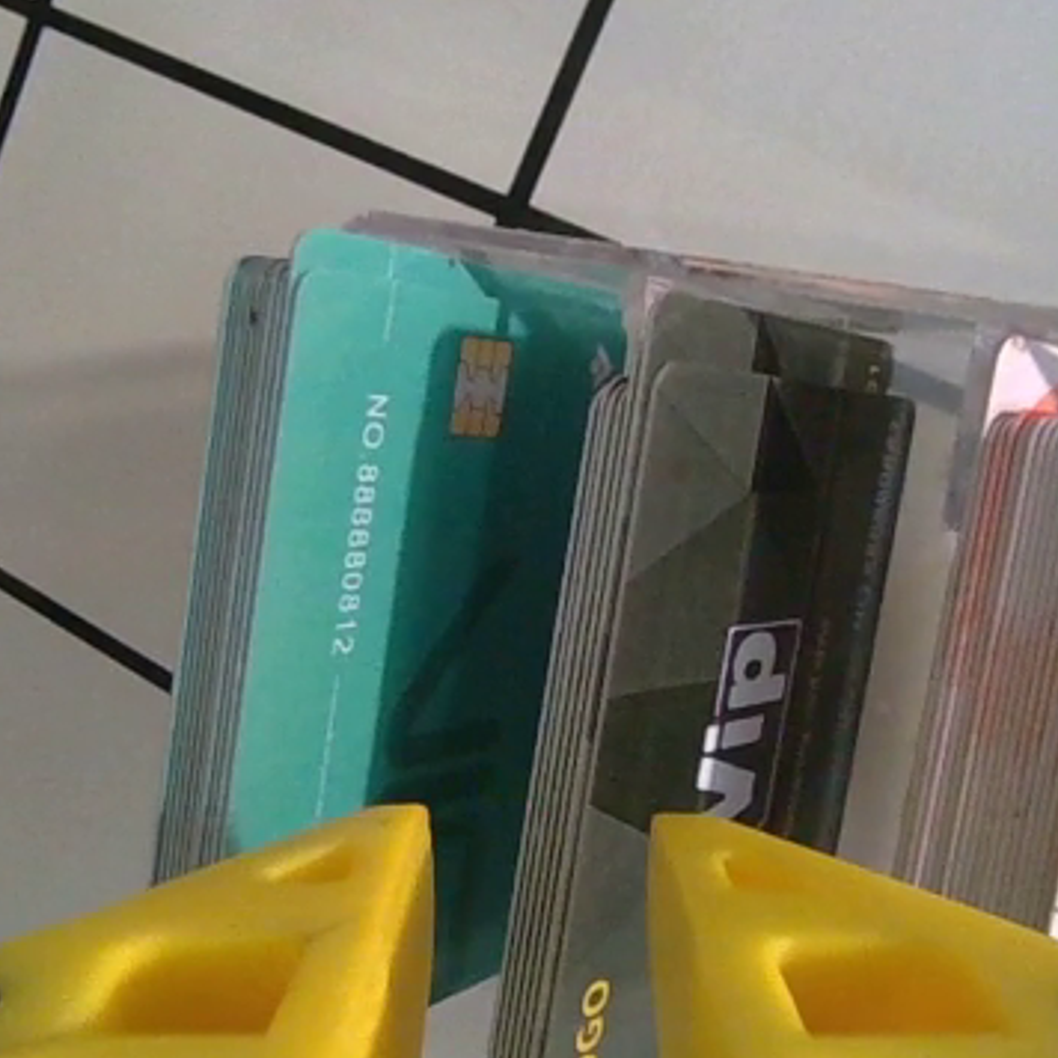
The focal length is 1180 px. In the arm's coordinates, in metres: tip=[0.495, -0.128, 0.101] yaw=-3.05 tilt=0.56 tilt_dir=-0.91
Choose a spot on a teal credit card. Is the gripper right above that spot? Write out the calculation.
Teal credit card: at (444, 375)
Going straight down, the gripper lands at: (617, 786)
Gap right in the picture: about -0.019 m
Gap up in the picture: about 0.042 m
Picture right, in the arm's axes = (cos(yaw), sin(yaw)) = (cos(-3.05), sin(-3.05)) = (-0.996, -0.091)
Picture up, in the arm's axes = (-sin(yaw), cos(yaw)) = (0.091, -0.996)
Move = gap right * picture right + gap up * picture up = -0.019 * (-0.996, -0.091) + 0.042 * (0.091, -0.996) = (0.023, -0.040) m
New position = tip + move = (0.495, -0.128) + (0.023, -0.040) = (0.518, -0.168) m
Distance to move = sqrt(0.023^2 + (-0.040)^2) = 0.046 m
Lined up (within 0.02 m)? 0.046 >= 0.02, so no
